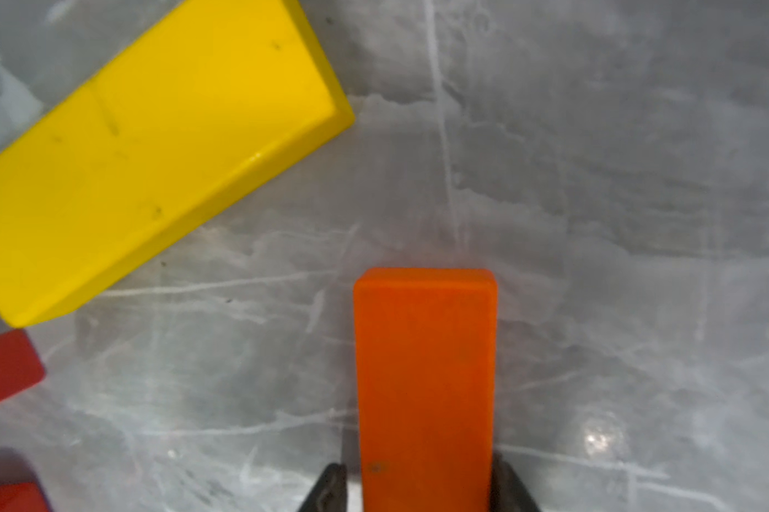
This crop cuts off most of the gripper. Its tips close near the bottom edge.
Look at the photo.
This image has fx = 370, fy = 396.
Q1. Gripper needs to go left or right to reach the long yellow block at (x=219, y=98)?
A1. Left.

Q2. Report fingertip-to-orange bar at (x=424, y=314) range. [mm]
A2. 48 millimeters.

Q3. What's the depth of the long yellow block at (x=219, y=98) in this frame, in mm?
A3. 70 millimeters.

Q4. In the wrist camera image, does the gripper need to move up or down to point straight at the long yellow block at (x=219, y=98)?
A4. Up.

